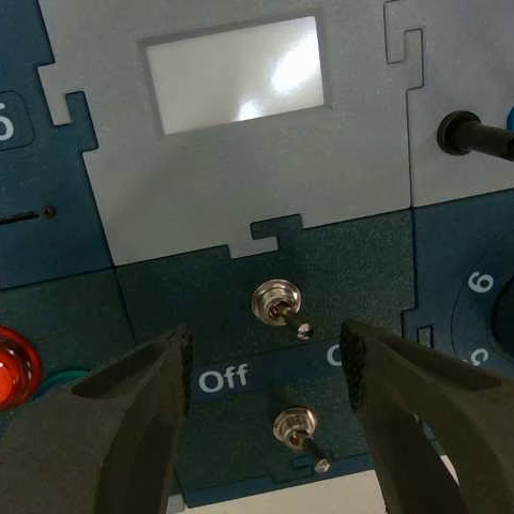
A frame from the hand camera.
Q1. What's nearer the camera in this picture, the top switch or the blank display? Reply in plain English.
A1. Of the top switch and the blank display, the camera is closer to the blank display.

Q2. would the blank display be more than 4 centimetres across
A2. no

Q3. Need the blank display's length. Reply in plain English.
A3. The estimate for the length of the blank display is 5.0 centimetres.

